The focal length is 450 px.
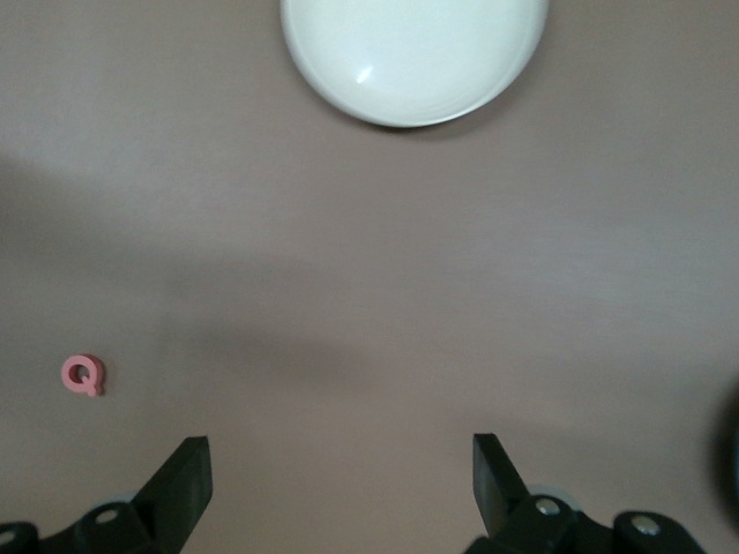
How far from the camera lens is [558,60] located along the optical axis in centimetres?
36.8

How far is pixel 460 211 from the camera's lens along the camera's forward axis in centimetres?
37.4

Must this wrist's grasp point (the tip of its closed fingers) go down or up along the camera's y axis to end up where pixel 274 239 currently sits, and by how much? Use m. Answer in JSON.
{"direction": "up", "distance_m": 0.093}

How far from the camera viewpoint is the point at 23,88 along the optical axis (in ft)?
1.27

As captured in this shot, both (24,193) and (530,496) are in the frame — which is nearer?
(530,496)

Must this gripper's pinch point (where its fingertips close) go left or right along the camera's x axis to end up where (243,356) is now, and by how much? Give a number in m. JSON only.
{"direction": "left", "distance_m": 0.100}

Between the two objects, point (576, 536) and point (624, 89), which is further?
point (624, 89)

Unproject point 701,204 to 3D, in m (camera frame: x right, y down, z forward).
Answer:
(0.272, -0.061, 0.365)

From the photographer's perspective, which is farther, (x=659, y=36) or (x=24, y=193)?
(x=24, y=193)

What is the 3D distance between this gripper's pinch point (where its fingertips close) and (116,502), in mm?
76

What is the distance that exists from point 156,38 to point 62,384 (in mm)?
314

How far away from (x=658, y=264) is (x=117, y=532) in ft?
1.33

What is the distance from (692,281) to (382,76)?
0.31m

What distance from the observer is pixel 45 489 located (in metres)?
0.40

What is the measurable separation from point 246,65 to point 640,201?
35.0 centimetres

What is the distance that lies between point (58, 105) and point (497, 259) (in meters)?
0.40

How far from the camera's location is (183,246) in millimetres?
385

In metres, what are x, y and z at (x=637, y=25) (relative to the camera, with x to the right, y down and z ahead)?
(0.219, -0.208, 0.364)

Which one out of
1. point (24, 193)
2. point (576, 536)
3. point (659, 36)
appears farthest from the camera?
point (24, 193)

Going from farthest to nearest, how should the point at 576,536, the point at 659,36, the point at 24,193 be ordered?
the point at 24,193, the point at 659,36, the point at 576,536

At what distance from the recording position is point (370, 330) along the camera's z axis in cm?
37.9

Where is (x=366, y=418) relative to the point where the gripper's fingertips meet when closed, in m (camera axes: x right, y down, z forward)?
(0.006, 0.059, 0.218)

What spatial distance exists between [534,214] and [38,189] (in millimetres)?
429

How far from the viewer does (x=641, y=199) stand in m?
0.37

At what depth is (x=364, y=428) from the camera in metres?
0.38

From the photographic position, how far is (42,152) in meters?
0.39

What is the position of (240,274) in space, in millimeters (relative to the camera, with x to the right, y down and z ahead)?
(-113, -4, 383)
